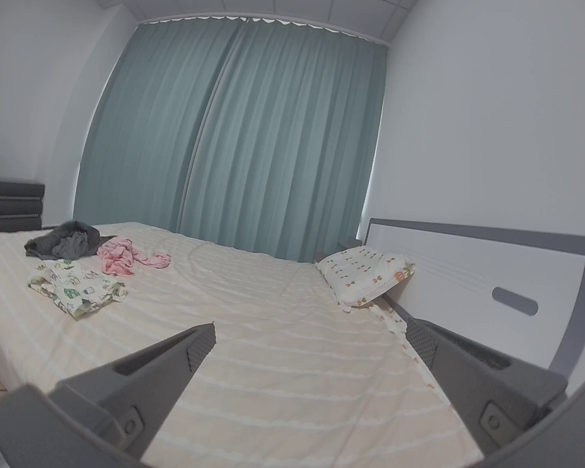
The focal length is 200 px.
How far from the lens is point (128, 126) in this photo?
1.72 m

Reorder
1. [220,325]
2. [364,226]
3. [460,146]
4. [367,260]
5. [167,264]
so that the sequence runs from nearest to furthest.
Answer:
[220,325] → [460,146] → [167,264] → [367,260] → [364,226]

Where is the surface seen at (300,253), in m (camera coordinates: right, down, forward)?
(0.079, 0.187, 1.904)

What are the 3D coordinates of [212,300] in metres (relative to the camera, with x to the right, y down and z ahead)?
(-0.283, 0.236, 0.681)

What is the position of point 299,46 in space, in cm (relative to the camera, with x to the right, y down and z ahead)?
(4.0, -199.1, 167.0)

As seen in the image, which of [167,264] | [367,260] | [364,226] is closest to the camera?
[167,264]

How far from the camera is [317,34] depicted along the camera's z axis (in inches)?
65.09

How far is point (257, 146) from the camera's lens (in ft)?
5.81

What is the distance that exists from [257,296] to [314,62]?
87.89 inches

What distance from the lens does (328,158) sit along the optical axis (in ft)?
5.91

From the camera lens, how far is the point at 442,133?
79.2 centimetres

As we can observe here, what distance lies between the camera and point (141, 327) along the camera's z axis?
432mm

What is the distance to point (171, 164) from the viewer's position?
1.77 meters

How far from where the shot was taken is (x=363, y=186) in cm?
180.7

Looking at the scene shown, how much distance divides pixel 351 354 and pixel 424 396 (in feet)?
0.77

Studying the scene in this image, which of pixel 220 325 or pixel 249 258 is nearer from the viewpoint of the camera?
pixel 220 325

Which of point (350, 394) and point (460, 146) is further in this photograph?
point (460, 146)

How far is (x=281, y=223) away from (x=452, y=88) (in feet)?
5.14

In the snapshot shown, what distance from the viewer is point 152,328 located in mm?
448

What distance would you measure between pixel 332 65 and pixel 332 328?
232.3 cm

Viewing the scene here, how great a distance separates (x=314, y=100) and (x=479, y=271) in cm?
192.5

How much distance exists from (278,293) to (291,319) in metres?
0.21

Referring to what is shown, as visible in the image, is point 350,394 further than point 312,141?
No
